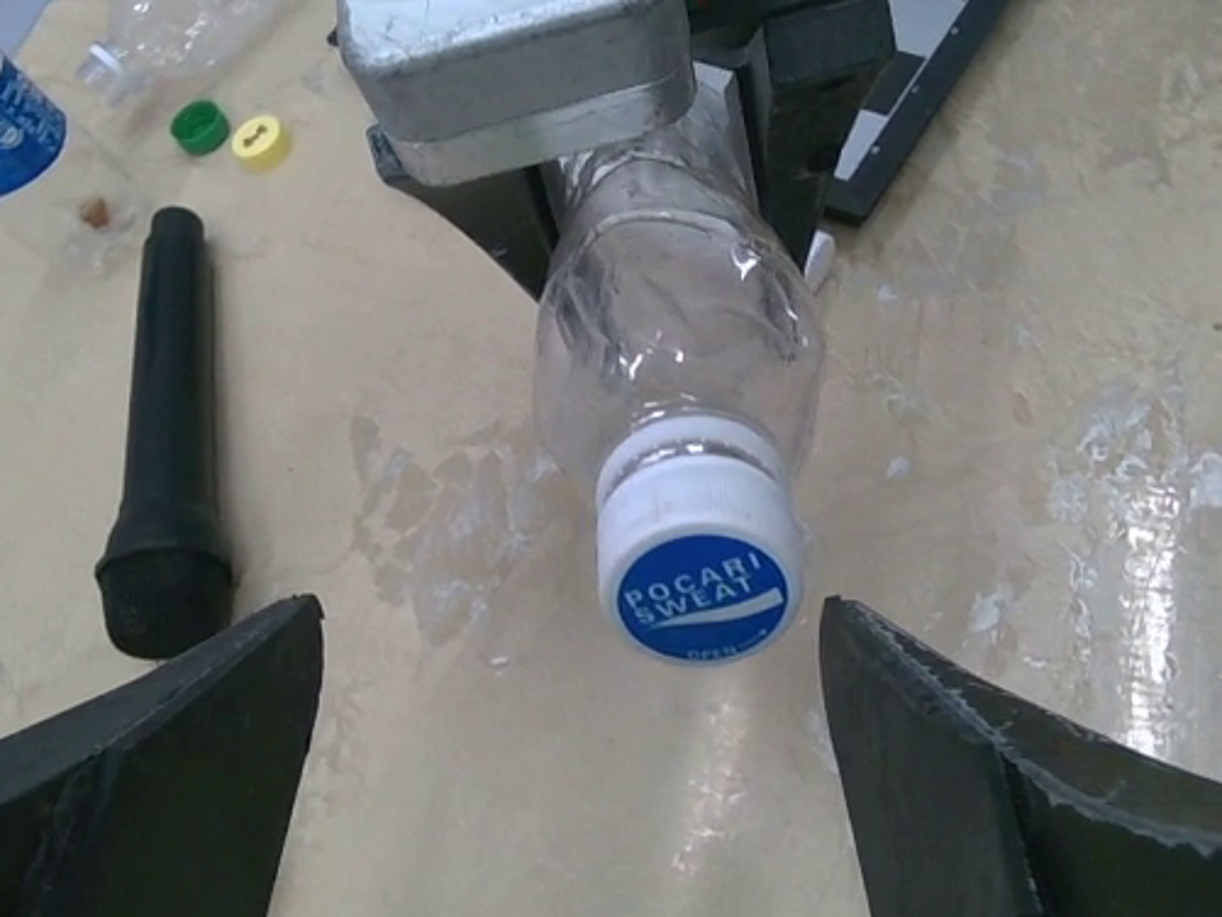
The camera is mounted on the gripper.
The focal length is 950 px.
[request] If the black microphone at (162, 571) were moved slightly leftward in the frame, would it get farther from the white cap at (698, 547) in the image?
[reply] yes
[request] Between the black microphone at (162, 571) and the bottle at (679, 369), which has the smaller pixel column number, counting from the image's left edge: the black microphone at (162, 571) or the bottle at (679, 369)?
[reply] the black microphone
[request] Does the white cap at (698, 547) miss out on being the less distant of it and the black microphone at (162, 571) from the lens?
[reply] no
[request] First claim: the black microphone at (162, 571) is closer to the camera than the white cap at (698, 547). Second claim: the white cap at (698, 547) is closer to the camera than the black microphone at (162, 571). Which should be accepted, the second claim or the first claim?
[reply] the second claim
